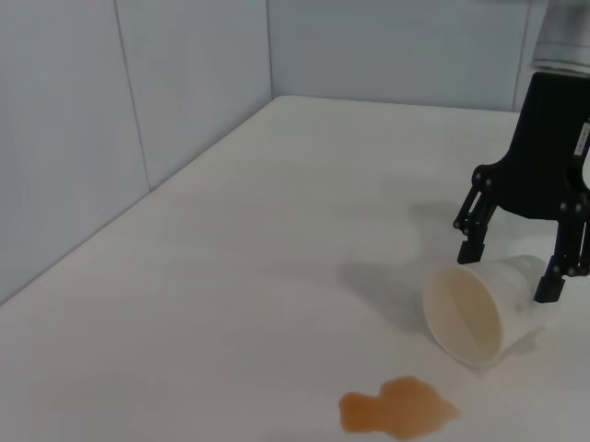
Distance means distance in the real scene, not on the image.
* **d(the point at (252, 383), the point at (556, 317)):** 25.3 cm
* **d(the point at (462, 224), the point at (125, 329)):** 28.6 cm
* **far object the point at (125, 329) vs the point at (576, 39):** the point at (125, 329)
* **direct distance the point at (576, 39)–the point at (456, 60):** 51.9 cm
